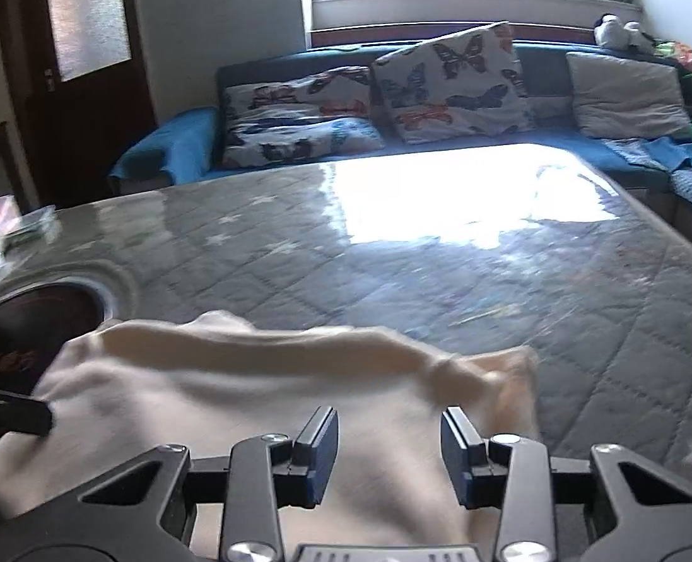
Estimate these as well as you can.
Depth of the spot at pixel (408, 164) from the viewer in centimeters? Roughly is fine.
roughly 55cm
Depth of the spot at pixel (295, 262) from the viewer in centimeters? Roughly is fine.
roughly 37cm
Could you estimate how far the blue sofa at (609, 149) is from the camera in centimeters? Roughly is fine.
roughly 160cm
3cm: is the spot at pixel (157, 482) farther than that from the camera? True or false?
true
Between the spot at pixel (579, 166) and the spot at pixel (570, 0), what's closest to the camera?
the spot at pixel (579, 166)
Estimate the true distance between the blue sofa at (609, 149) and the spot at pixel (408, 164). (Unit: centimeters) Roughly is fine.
roughly 148cm
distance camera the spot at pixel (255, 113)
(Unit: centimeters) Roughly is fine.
roughly 181cm
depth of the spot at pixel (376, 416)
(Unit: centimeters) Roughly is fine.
roughly 20cm
